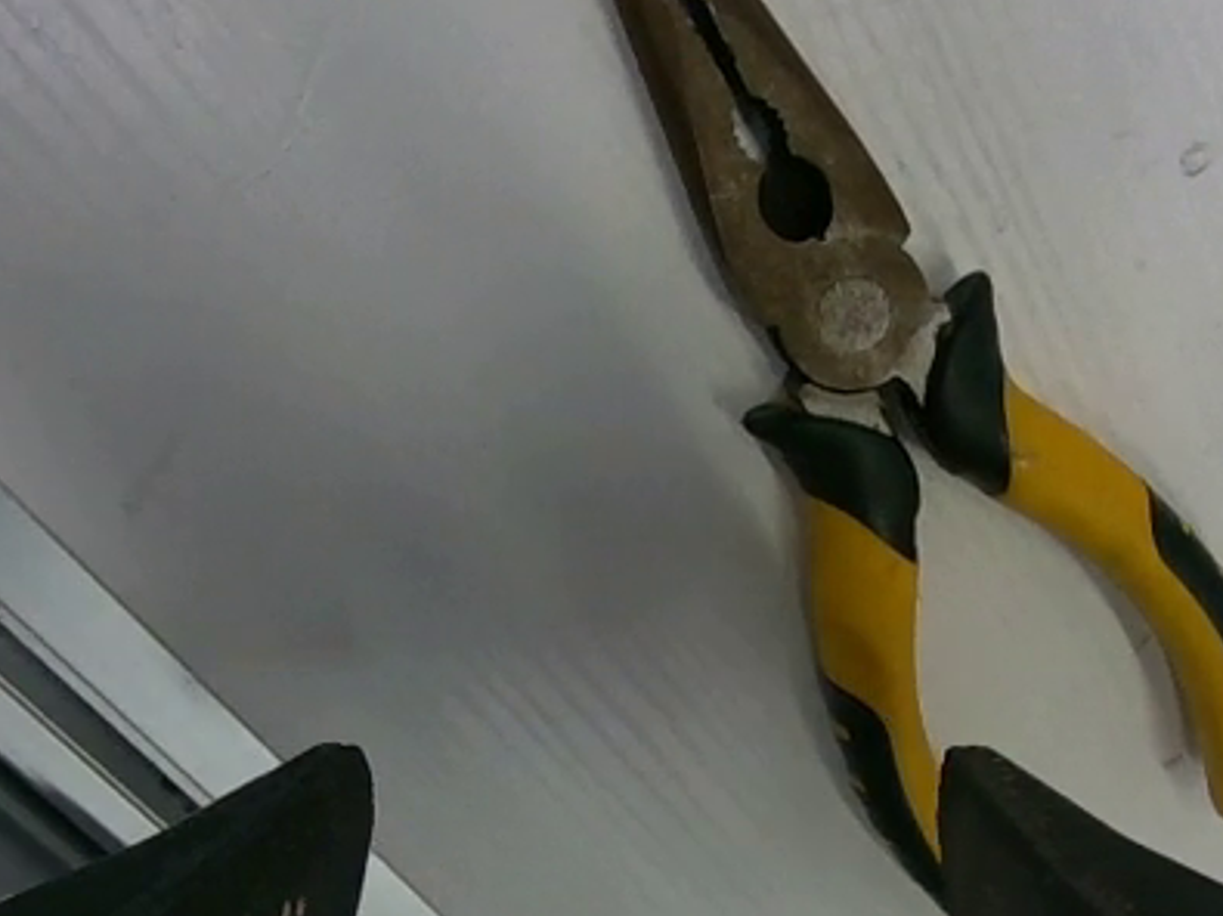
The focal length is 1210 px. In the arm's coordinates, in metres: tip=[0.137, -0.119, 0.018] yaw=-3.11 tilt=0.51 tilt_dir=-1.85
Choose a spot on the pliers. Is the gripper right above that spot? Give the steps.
Pliers: pixel (800, 211)
Spot straight below the gripper: (623, 676)
Gap right in the picture ~ 0.023 m
Gap up in the picture ~ 0.064 m
Picture right, in the arm's axes = (cos(yaw), sin(yaw)) = (cos(-3.11), sin(-3.11)) = (-1.000, -0.032)
Picture up, in the arm's axes = (-sin(yaw), cos(yaw)) = (0.032, -1.000)
Move = gap right * picture right + gap up * picture up = 0.023 * (-1.000, -0.032) + 0.064 * (0.032, -1.000) = (-0.021, -0.065) m
New position = tip + move = (0.137, -0.119) + (-0.021, -0.065) = (0.116, -0.184) m
Length of the move = sqrt((-0.021)**2 + (-0.065)**2) = 0.068 m
Lined up (within 0.02 m)? 0.068 >= 0.02, so no
